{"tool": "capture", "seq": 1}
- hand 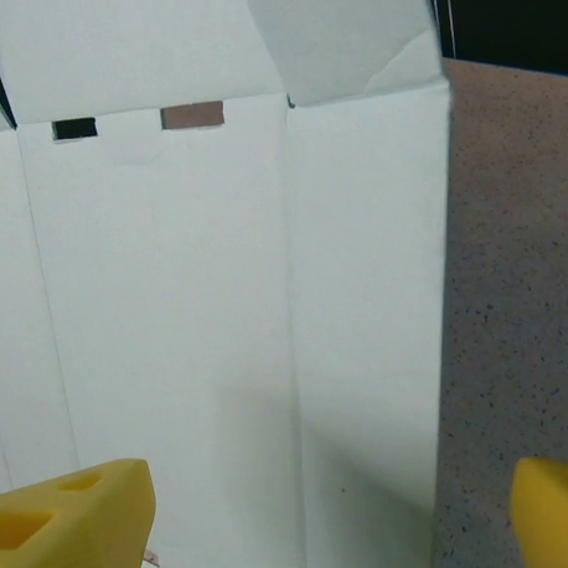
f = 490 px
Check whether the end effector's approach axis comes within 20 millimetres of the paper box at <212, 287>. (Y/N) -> N
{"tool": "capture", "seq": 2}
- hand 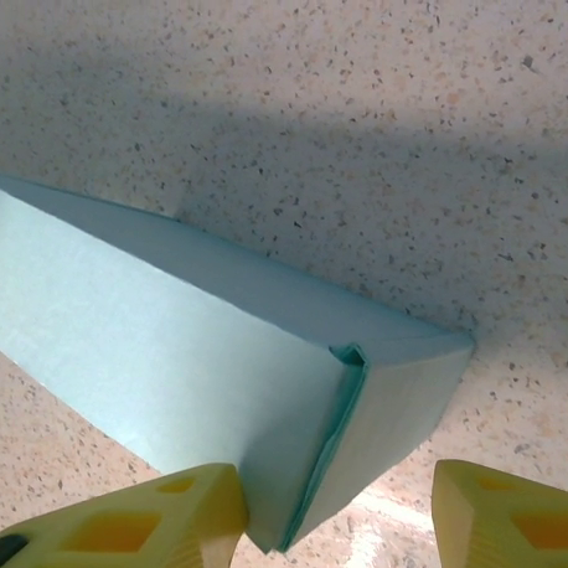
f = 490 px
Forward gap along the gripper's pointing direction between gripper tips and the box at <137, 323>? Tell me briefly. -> Roughly 26 millimetres.
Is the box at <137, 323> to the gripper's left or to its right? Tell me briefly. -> Left.
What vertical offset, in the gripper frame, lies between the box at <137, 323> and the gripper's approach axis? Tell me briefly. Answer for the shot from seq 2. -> Move 21 millimetres up.
